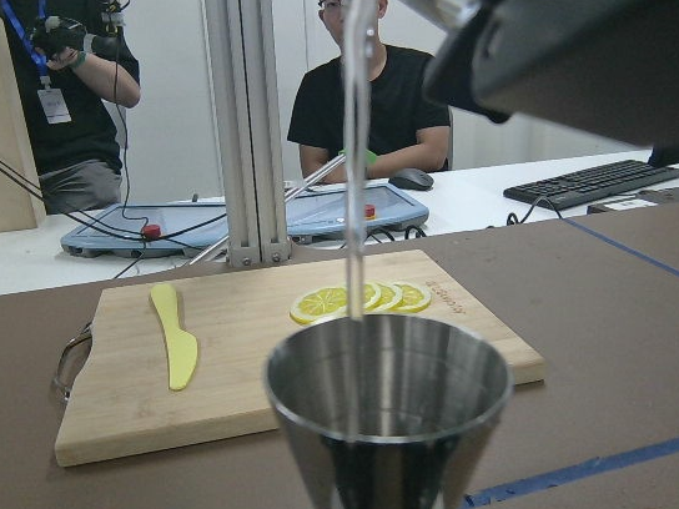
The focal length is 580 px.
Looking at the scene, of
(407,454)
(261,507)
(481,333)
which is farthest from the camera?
(481,333)

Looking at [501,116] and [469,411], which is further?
[501,116]

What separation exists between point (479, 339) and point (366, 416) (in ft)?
0.111

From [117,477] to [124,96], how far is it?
1371mm

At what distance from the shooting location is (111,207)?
1.152 metres

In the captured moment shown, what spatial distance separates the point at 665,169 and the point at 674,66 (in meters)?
1.444

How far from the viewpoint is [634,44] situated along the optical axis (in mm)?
71

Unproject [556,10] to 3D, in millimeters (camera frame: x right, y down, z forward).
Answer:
(30, -34, 81)

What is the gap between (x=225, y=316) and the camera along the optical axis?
19.49 inches

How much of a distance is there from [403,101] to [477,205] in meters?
0.625

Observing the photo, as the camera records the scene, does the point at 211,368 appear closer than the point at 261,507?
No

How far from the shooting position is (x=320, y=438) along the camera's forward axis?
0.358 ft

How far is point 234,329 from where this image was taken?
47.3cm

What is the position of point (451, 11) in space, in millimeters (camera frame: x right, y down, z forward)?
(24, -52, 124)

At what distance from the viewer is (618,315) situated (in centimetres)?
51.2

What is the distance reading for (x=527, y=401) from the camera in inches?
15.78

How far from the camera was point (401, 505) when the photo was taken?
11.4cm

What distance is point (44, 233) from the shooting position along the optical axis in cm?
111.4

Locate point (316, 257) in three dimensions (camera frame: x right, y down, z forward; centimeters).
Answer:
(-2.6, 0.3, 64.2)

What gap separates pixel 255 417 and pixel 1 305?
0.349 m

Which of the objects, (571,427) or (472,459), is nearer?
(472,459)

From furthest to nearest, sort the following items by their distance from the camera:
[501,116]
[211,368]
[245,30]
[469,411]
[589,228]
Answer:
[589,228]
[245,30]
[211,368]
[501,116]
[469,411]

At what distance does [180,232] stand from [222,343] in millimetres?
570
